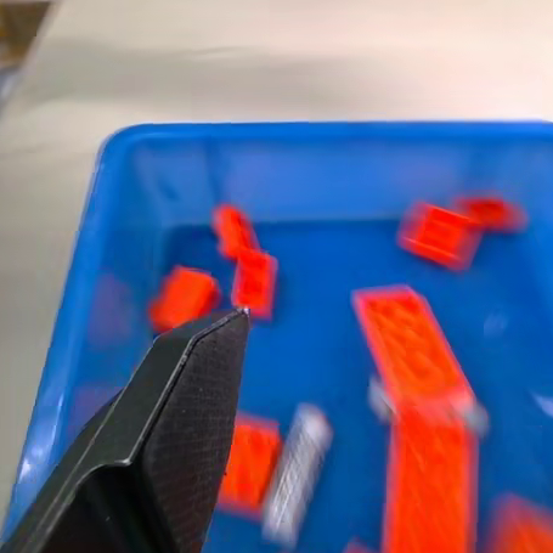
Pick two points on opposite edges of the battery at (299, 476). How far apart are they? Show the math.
Physical size ≈ 1.8 cm
Edge pixels: (275, 468), (317, 482)
Size in the image = √((317 − 275)² + (482 − 468)²) = 44 px
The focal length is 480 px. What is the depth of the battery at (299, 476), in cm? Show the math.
Depth = focal length × physical size ÷ size in the image = 480 × 1.8 ÷ 44 = 19.6 cm
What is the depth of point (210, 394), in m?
0.08
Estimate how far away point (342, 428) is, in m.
0.21
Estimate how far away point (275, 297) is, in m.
0.24
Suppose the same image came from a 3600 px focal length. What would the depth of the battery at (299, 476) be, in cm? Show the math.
Depth = focal length × physical size ÷ size in the image = 3600 × 1.8 ÷ 44 = 147.3 cm
